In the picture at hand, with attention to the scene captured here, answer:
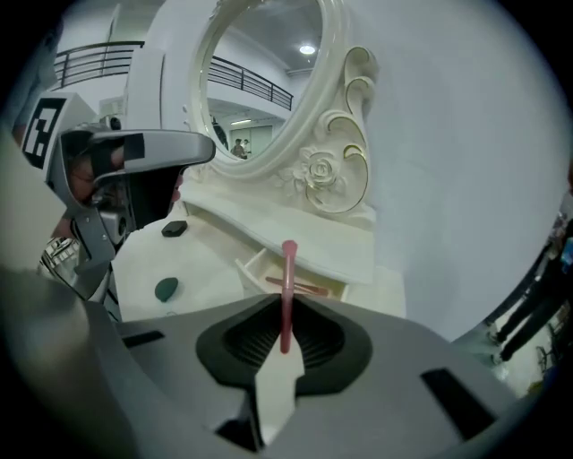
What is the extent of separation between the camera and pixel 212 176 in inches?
16.53

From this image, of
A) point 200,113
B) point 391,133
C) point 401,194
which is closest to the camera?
point 391,133

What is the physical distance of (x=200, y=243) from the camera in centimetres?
31.9

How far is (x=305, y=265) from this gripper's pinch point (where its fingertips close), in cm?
7.2

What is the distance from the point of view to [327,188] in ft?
0.773

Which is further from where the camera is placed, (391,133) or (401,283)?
(401,283)

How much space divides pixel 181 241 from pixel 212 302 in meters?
0.225

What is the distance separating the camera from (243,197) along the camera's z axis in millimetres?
361

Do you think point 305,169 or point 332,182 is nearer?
point 332,182

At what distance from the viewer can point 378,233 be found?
0.250 meters

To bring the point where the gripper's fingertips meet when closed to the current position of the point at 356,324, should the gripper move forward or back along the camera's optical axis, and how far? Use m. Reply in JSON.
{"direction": "back", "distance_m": 0.050}

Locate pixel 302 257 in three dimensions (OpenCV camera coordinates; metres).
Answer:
(0.022, 0.041, 0.176)

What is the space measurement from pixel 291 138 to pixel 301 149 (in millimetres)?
27

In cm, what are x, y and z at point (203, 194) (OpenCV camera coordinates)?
(-25.2, -9.8, 37.4)

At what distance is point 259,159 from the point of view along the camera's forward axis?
0.913 feet

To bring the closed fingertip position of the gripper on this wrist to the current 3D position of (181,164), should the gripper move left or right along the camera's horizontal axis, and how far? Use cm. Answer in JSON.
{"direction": "left", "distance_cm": 7.8}

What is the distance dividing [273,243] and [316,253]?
0.064 metres

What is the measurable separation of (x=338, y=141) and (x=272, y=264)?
246 millimetres

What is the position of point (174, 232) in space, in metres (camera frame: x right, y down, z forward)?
(-0.321, 0.017, 0.324)

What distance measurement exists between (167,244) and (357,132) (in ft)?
1.628

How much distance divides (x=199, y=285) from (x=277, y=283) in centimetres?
14.7

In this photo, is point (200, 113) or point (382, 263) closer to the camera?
point (382, 263)

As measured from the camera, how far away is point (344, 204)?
23.6 centimetres

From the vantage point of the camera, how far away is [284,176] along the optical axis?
28.1 cm

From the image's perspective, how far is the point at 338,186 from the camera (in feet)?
0.747

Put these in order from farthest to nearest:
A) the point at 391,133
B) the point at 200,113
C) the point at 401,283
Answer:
the point at 200,113 > the point at 401,283 > the point at 391,133

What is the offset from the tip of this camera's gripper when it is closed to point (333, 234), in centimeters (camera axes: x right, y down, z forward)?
(9.1, -4.0, 12.0)
